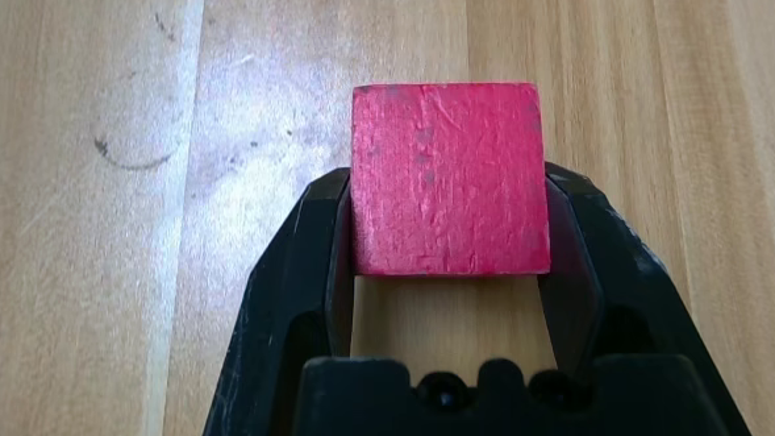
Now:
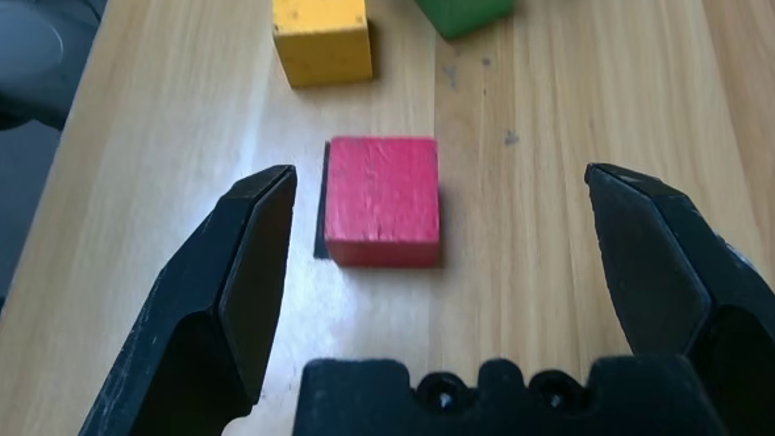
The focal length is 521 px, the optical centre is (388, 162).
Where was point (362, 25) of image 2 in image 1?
out of view
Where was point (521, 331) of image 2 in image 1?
[588, 50]
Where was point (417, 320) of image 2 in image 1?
[452, 43]
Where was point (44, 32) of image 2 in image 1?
out of view
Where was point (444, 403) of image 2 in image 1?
on the gripper
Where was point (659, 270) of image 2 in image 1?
on the gripper
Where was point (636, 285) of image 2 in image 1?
on the gripper
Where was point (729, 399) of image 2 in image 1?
on the gripper
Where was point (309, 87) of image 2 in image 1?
out of view
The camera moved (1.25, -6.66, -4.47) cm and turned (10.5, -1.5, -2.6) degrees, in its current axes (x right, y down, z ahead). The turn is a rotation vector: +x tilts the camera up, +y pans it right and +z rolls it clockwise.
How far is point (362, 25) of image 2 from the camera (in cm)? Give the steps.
Same point in image 1: out of view, so can't triangulate
Estimated depth ≈ 21.3 cm
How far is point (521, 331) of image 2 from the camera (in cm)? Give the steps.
Same point in image 1: (588, 50)
Lens distortion: small
Without the rotation = (588, 50) rotated by (-10.5, 1.5, 2.6) degrees = (602, 156)
Shift in y = 156 - 331 = -175 px
Pixels from centre = 156 - 162 = -6 px
Depth = (focal length * move down - pixels from centre * move ahead) / shift = (521 * (-6.66) - (-6) * (-4.47)) / (-175) = (-3469.86 - 26.82) / (-175) = -3496.68 / (-175) = 20.0 cm
